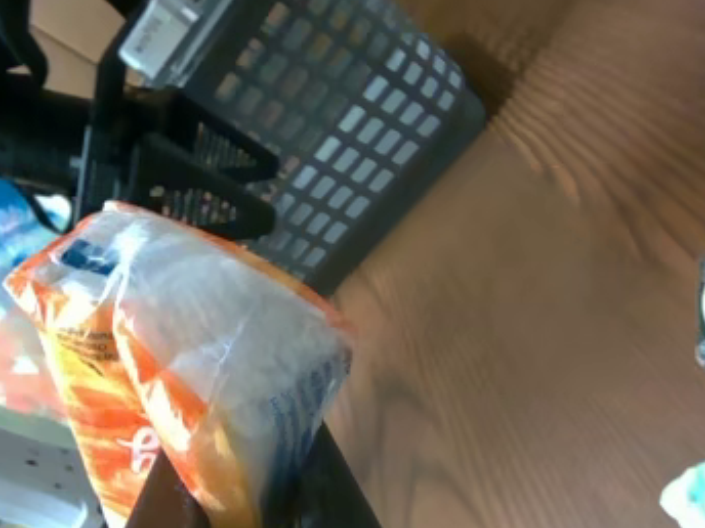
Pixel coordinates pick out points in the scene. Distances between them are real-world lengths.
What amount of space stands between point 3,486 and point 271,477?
0.492m

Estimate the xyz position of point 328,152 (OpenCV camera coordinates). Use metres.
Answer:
(-0.025, -0.107, 0.641)

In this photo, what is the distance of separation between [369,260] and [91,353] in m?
0.641

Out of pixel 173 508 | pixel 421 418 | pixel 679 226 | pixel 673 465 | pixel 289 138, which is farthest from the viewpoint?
pixel 289 138

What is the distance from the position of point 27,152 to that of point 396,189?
1.351 ft

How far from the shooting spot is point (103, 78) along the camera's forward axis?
1.074 feet

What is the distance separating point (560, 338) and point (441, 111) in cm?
26.5

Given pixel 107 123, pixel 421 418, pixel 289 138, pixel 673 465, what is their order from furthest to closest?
pixel 289 138 → pixel 421 418 → pixel 673 465 → pixel 107 123

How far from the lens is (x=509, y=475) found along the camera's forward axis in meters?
0.454

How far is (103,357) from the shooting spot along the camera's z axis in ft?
0.277

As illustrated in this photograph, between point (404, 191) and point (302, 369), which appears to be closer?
point (302, 369)

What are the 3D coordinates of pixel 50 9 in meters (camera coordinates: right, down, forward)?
(-0.410, -0.349, 0.835)

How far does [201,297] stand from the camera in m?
0.083

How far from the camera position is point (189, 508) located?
0.068m

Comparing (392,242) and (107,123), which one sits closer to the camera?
(107,123)

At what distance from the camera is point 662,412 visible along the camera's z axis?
15.68 inches

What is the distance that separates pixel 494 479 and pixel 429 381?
0.110 meters

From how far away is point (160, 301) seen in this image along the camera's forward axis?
0.268ft

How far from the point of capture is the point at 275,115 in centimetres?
60.4

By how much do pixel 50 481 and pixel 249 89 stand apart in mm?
368

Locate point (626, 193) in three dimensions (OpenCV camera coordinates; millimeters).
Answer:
(183, -49, 494)

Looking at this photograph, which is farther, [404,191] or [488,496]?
[404,191]

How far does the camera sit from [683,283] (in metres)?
0.427
